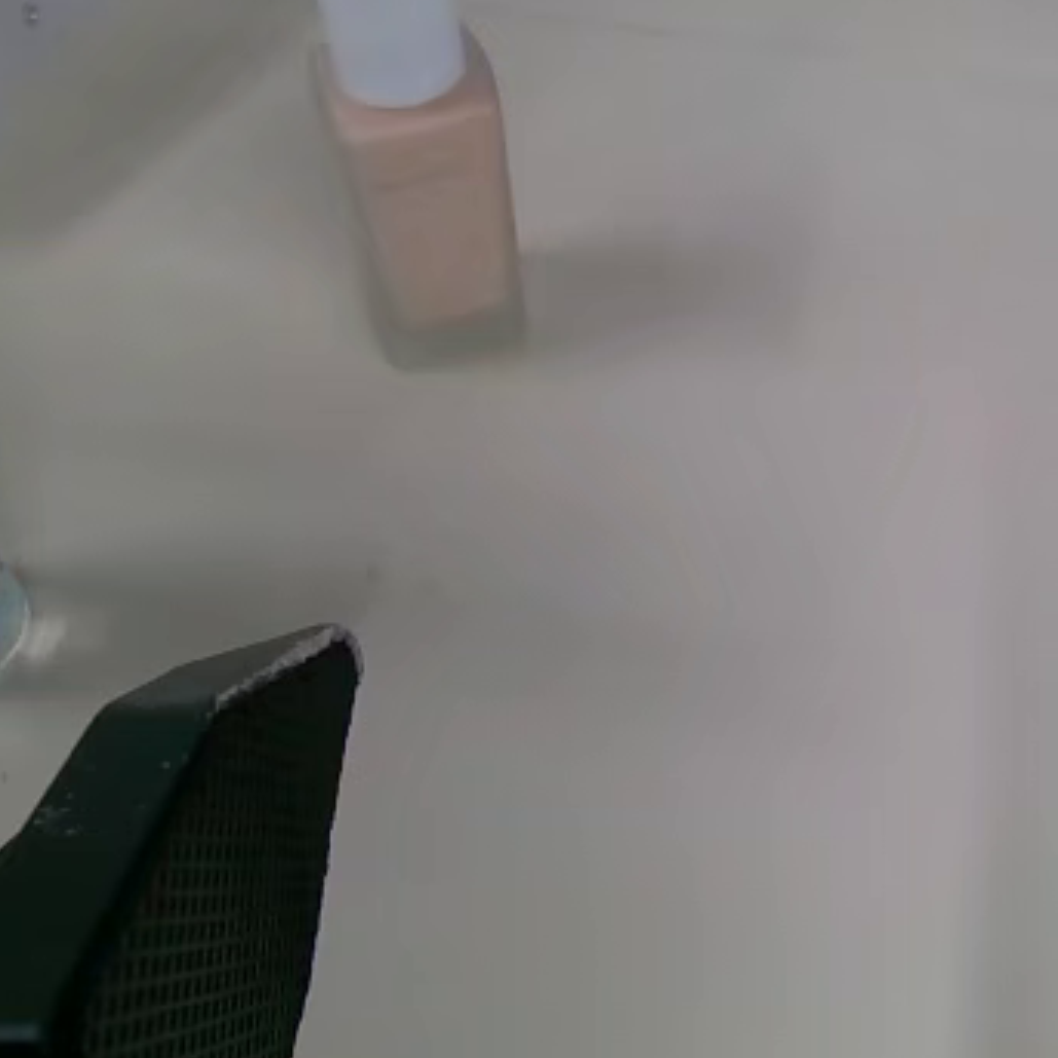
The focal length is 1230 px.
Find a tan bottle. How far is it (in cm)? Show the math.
Pixel: (405, 84)
Edge pixels: (321, 103), (486, 62)
Apparent size = sqrt((486 - 321)**2 + (103 - 62)**2) = 170 px
Real size ~ 3.1 cm
Distance from the camera = focal length * real size / apparent size = 1230 * 3.1 / 170 = 22.4 cm
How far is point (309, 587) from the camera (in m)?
0.236
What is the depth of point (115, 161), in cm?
30.6
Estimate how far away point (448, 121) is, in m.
0.227
